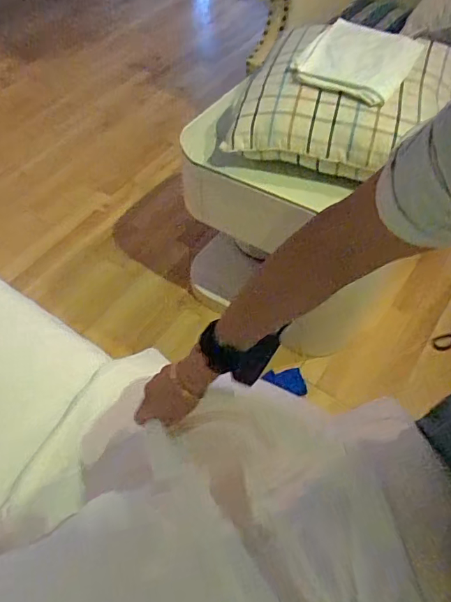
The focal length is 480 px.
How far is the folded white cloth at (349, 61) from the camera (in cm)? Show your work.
Opposite edges: (290, 69), (423, 44)
Physical span ≈ 29.0 cm
Span in pixels = sqrt((423 - 290)^2 + (69 - 44)^2) = 135 px
Depth = focal length * physical span / span in pixels = 480 * 29.0 / 135 = 103.1 cm
